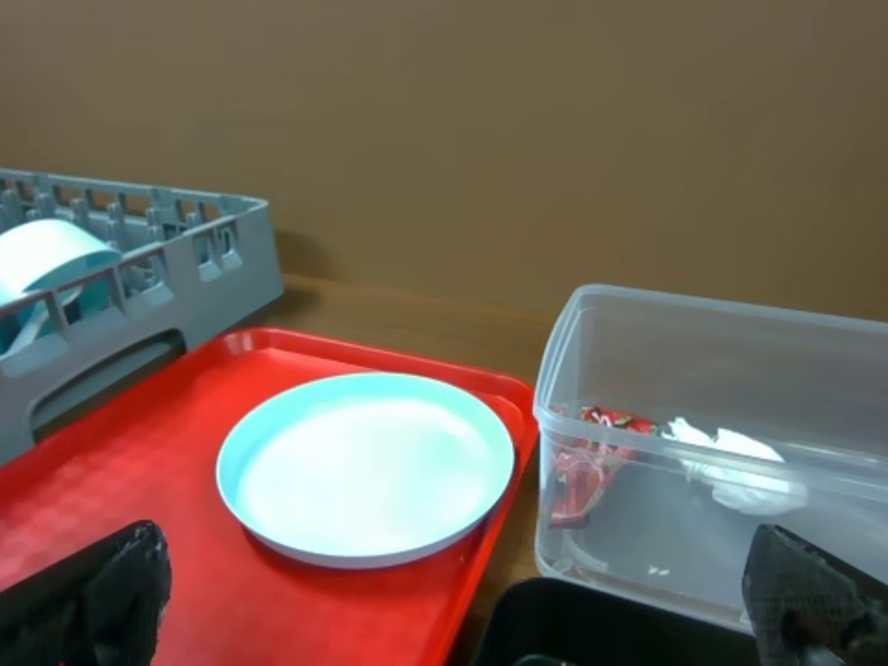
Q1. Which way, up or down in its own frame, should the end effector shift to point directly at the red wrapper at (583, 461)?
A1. down

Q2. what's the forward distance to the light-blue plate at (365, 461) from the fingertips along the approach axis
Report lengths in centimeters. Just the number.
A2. 25.4

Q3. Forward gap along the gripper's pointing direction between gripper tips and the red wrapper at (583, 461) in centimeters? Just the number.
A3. 16.0

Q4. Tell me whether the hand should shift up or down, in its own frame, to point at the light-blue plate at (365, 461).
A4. down

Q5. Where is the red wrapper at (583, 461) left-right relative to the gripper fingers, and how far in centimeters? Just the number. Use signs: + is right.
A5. 5.8

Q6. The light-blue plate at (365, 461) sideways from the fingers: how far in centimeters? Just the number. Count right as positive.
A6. -6.2

